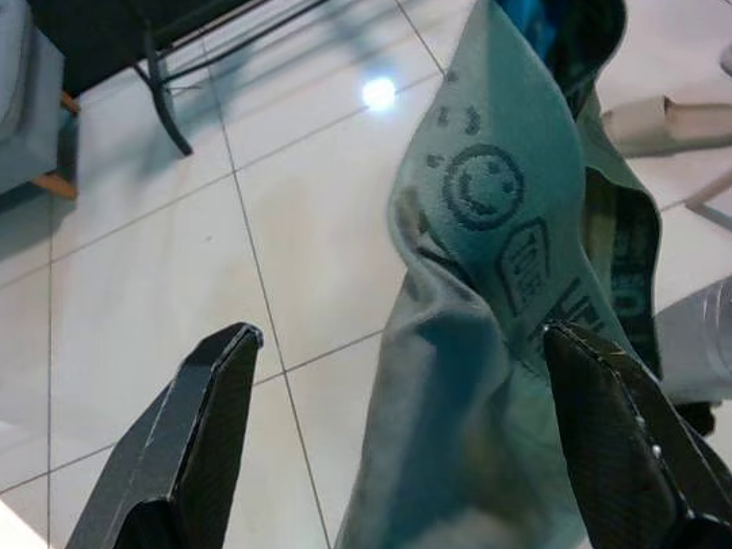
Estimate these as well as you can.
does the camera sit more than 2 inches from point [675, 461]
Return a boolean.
True
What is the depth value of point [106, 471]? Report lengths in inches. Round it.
Point [106, 471] sits about 3 inches away.
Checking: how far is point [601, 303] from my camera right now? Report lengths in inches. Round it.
5 inches.
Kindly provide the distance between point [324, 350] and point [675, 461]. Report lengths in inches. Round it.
I get 38 inches.
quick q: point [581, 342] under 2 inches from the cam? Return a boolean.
False
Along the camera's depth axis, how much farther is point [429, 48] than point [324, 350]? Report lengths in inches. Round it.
It's 10 inches deeper.
